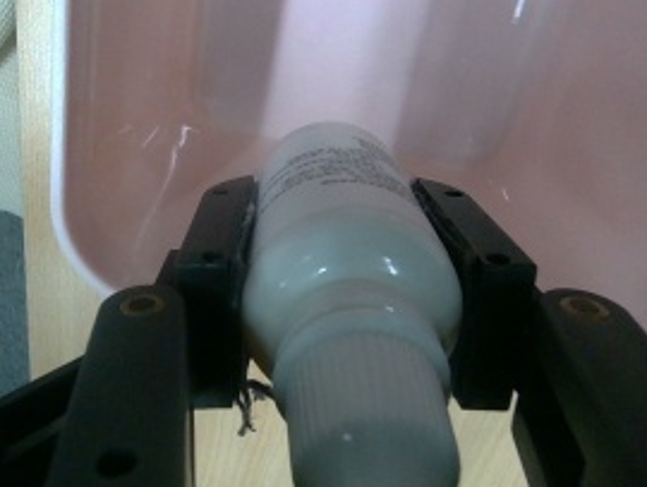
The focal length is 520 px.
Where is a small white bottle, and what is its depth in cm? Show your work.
Pixel: (353, 286)
Opposite edges: (243, 304), (458, 304)
Size in pixels = 458 - 243 = 215 px
Real size ≈ 3.1 cm
Depth = focal length * real size / size in pixels = 520 * 3.1 / 215 = 7.5 cm
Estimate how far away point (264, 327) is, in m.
0.075
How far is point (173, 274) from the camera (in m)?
0.076
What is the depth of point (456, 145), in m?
0.235
